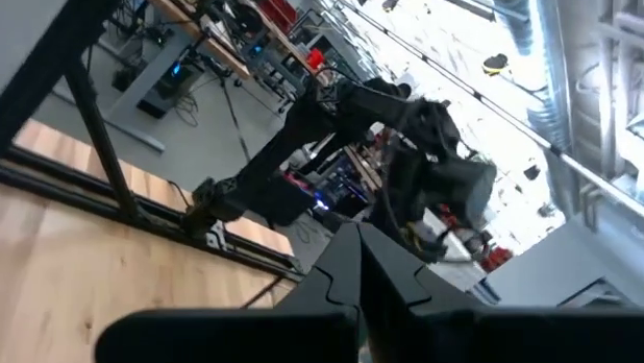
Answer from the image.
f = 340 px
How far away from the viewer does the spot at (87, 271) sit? 0.506 metres or so.
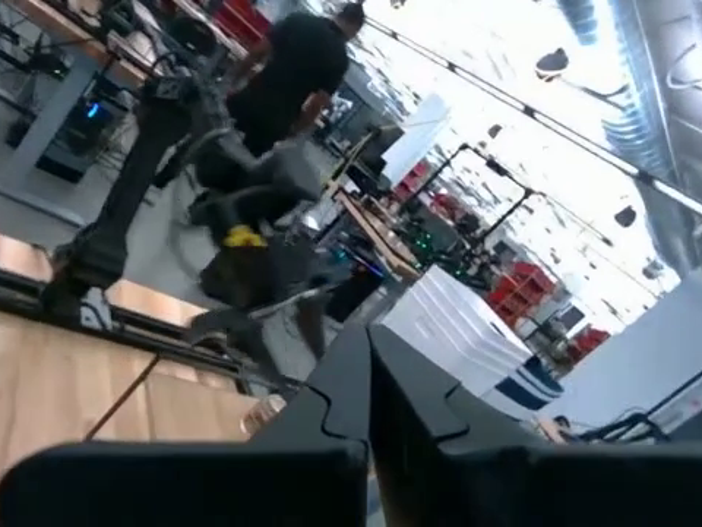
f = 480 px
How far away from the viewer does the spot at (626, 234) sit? 4.834 metres or so.
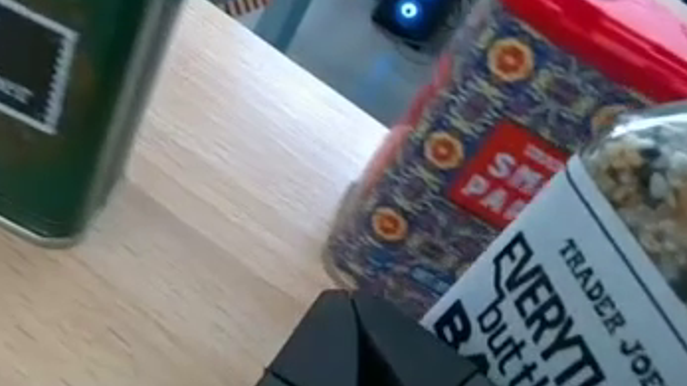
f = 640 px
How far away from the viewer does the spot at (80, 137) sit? 0.118 metres or so.
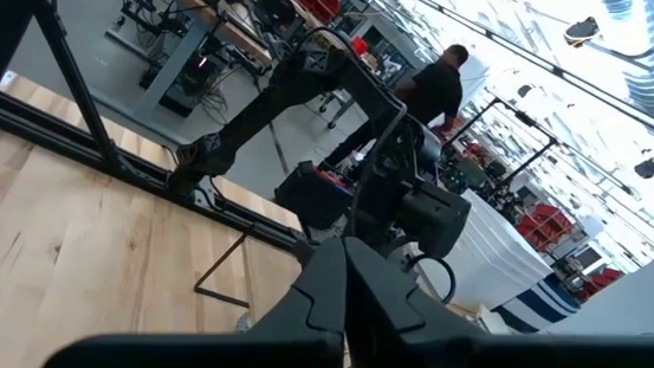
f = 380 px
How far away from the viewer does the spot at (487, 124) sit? 4.062 metres or so.
